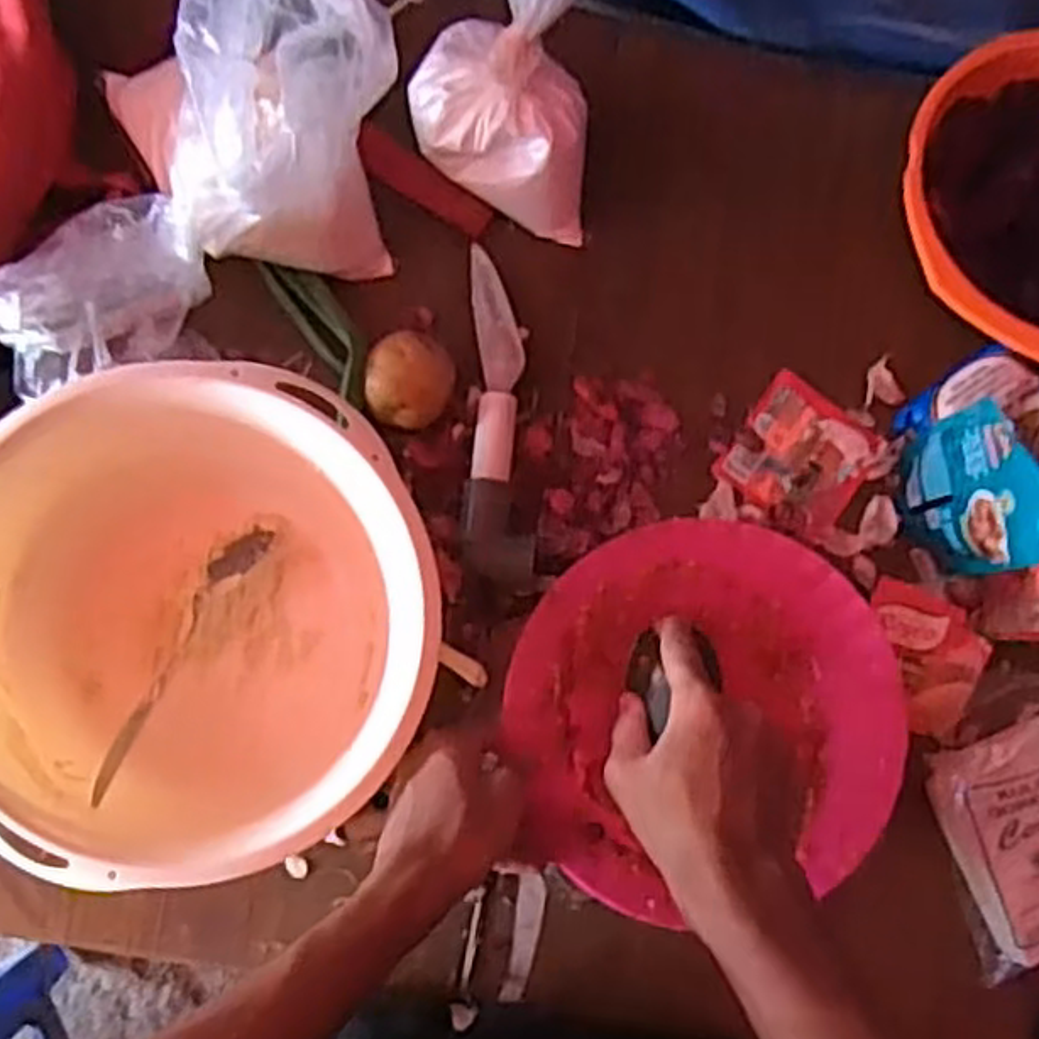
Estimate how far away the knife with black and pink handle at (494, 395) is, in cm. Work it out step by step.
Endpoints: (485, 250), (479, 547)
Actual size ≈ 16.9 cm
Size in pixels = √((485 - 479)² + (547 - 250)²) = 297 px
Focal length ≈ 1090 px
Distance from the camera = focal length · actual size / size in pixels = 1090 · 16.9 / 297 = 62.0 cm
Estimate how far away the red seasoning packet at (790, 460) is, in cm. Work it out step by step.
Endpoints: (762, 392), (882, 474)
Actual size ≈ 8.7 cm
Size in pixels = √((882 - 762)² + (474 - 392)²) = 145 px
Distance from the camera = focal length · actual size / size in pixels = 1090 · 8.7 / 145 = 65.4 cm
